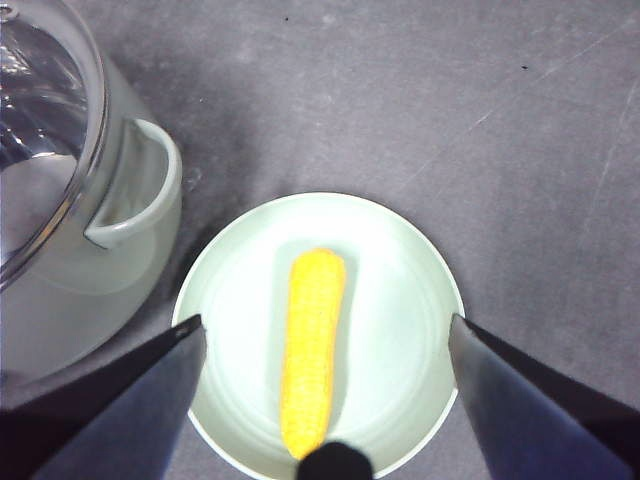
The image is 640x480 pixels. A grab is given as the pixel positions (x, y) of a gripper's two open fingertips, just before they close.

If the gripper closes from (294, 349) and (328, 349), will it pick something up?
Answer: No

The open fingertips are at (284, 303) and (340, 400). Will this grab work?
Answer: No

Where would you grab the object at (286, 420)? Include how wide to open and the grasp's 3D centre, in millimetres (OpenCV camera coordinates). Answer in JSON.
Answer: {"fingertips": [[273, 347], [350, 351]], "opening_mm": 55, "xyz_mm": [-12, 78, 319]}

